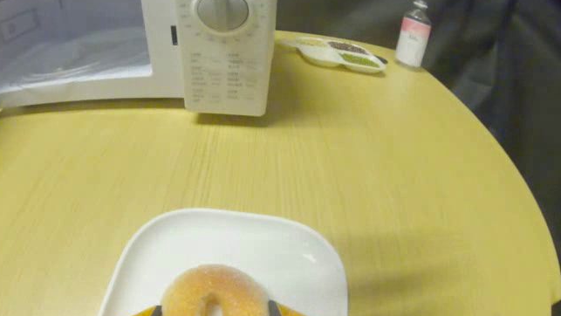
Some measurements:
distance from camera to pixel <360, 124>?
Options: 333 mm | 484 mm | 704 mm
333 mm
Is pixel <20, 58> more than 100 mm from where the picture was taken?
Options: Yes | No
Yes
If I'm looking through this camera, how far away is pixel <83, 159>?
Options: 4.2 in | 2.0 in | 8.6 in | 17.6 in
8.6 in
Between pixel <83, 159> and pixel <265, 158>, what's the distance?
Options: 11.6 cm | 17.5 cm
17.5 cm
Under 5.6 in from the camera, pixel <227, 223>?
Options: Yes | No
No
